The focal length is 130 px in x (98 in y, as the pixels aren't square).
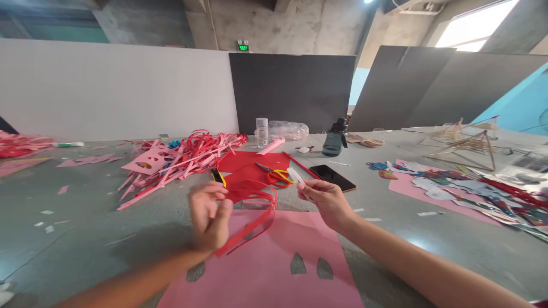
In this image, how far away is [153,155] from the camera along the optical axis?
1.850 feet

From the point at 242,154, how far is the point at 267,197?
1.173ft

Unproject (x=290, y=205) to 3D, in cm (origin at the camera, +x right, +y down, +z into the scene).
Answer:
(5.0, 18.4, 37.0)

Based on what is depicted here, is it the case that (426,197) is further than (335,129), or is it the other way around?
(335,129)

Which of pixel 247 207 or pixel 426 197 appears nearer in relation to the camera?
pixel 247 207

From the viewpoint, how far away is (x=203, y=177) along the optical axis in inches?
19.44

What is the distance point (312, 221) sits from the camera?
1.061 feet

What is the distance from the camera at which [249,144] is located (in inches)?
31.00

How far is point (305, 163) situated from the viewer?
57.6cm

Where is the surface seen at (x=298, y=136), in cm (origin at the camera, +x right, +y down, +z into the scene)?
(15.7, -14.6, 82.4)

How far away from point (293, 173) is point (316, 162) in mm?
320

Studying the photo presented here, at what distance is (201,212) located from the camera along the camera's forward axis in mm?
210

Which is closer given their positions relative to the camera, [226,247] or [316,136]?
[226,247]

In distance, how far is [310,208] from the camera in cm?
36.2

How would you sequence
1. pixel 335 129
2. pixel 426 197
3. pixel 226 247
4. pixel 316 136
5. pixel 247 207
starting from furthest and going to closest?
pixel 316 136 > pixel 335 129 > pixel 426 197 > pixel 247 207 > pixel 226 247

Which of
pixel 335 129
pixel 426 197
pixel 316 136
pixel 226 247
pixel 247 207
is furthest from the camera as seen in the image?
pixel 316 136

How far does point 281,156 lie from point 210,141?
1.110 feet

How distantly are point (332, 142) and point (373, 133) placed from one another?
0.66 metres

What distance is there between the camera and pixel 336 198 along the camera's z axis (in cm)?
26.4

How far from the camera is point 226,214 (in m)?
0.22

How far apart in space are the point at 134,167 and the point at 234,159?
0.36 m

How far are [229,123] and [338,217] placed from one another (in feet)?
2.92

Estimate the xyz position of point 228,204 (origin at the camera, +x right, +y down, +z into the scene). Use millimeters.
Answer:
(-72, 109, 221)
